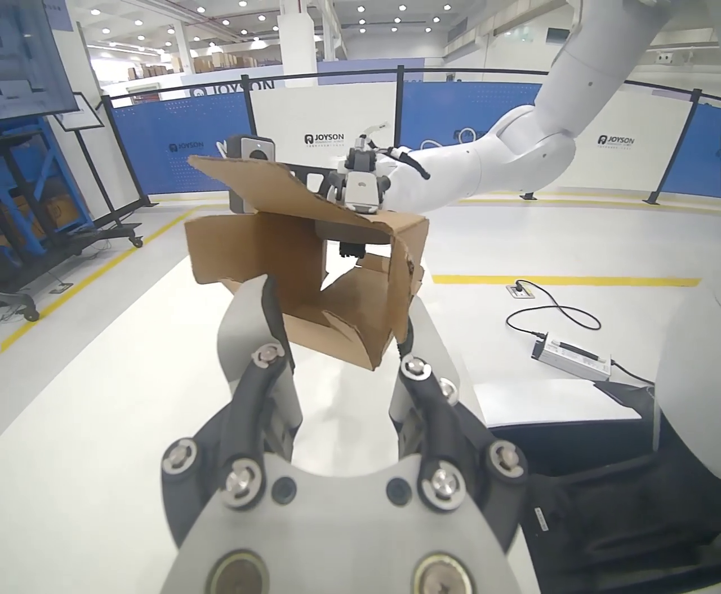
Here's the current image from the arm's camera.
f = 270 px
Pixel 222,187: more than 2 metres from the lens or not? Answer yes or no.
yes
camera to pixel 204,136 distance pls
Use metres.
2.723 metres or so.
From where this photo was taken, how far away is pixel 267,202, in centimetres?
Pixel 267,202 sits about 13.2 centimetres away.
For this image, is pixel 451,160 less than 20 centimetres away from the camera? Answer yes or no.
no
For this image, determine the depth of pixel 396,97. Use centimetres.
It's about 241.7 centimetres away.
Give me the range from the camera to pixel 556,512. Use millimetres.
The camera is 490 millimetres from pixel 556,512.
